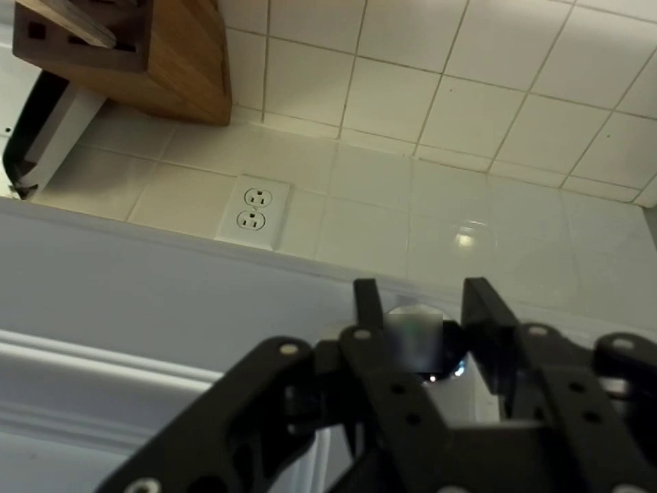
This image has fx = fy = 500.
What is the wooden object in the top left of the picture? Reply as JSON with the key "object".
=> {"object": "knife block"}
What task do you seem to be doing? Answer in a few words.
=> Grasping a cabinet or drawer knob
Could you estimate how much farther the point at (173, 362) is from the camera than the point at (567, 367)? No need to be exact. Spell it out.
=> six centimetres
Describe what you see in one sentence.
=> A black gripper reaches toward a shiny round knob on white cabinetry, with a white tiled surface, an electrical outlet and a wooden block beyond it.
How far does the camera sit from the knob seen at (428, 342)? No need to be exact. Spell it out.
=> sixteen centimetres
